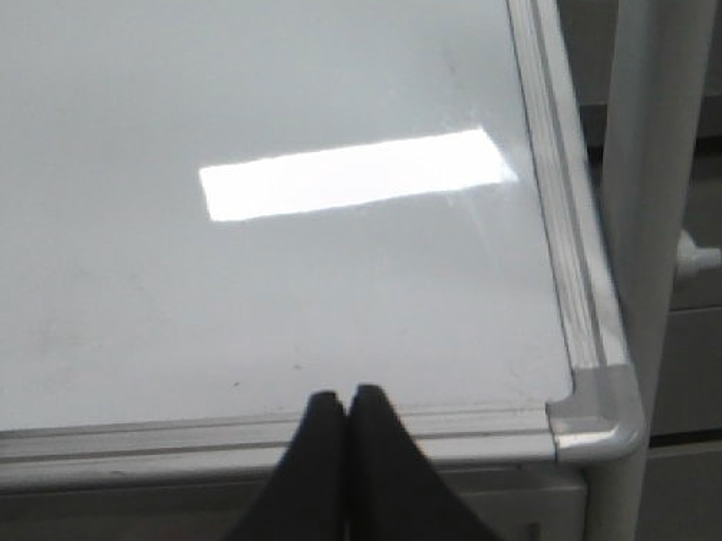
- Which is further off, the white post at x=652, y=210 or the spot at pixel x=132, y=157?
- That's the spot at pixel x=132, y=157.
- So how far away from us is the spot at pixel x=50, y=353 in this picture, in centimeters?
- Roughly 25.8 cm.
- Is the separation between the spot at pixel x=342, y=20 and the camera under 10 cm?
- No.
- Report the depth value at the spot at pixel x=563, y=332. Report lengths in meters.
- That's 0.257 m.
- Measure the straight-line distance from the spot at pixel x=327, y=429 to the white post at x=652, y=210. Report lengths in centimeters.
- It's about 18.2 cm.
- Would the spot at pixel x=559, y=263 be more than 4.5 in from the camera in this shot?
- Yes.
